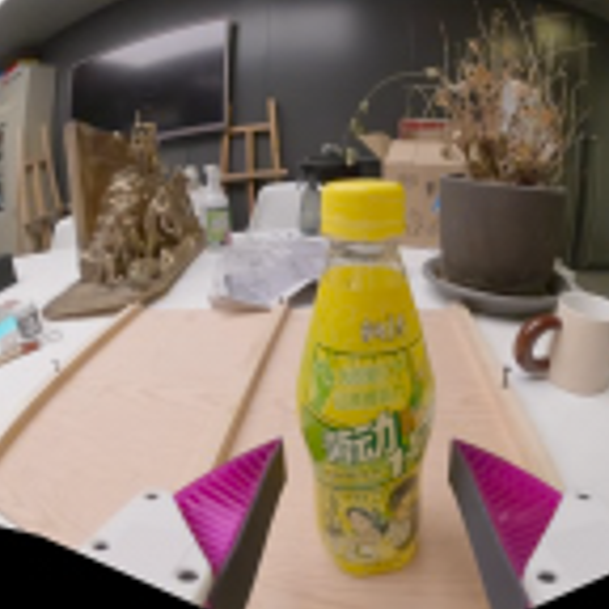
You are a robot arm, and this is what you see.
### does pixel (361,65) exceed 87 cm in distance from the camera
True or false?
true

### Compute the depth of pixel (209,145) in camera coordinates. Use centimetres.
248.5 cm

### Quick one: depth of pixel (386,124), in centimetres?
232.7 cm

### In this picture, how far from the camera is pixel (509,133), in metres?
0.510 m

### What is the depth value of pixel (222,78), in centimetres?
220.5 cm

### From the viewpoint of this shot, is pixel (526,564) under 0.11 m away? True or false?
true

